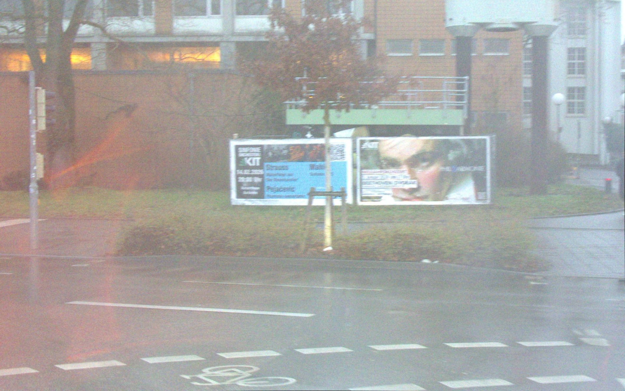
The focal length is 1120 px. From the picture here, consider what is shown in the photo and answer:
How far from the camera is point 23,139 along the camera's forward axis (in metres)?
45.8

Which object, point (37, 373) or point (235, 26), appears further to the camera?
point (235, 26)

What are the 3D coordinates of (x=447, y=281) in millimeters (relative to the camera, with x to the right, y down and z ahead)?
(2277, 1484, 18527)

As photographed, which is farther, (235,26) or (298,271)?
(235,26)

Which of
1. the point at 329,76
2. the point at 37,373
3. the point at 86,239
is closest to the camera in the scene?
the point at 37,373

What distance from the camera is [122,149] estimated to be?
45208 mm

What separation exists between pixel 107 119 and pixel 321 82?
2742 centimetres

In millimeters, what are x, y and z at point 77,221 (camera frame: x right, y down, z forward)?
(-6042, 768, 28954)

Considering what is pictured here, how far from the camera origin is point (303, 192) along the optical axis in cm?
2929

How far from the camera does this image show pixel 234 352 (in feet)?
32.4

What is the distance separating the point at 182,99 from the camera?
4455 cm

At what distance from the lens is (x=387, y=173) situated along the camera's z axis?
28.7 meters

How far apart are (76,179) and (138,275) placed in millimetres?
16152

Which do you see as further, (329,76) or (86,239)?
(86,239)

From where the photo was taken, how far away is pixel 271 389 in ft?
26.8

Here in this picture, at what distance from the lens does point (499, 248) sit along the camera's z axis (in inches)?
712

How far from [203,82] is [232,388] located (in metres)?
37.0

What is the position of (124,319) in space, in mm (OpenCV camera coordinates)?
(-2021, 1377, 12115)

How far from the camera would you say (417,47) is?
56.8 metres

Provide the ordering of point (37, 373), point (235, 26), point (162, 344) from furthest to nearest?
point (235, 26) > point (162, 344) > point (37, 373)

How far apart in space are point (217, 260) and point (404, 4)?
3919 centimetres

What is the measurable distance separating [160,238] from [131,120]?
82.9ft

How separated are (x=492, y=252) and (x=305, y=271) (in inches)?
128
